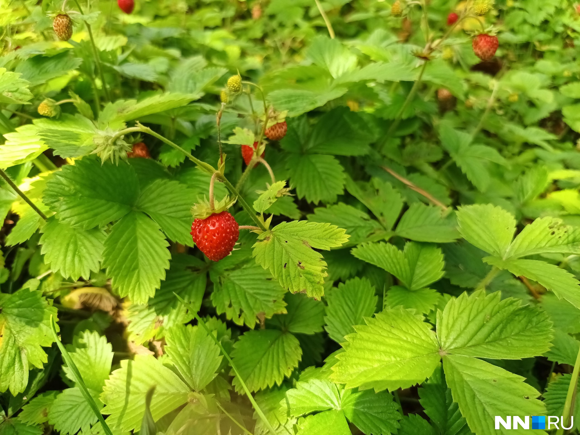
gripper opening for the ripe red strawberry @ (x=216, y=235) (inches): 0.6
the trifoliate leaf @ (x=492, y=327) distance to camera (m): 0.137
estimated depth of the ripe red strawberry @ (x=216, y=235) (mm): 129
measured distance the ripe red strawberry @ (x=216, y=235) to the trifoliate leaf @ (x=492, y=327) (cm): 9.6
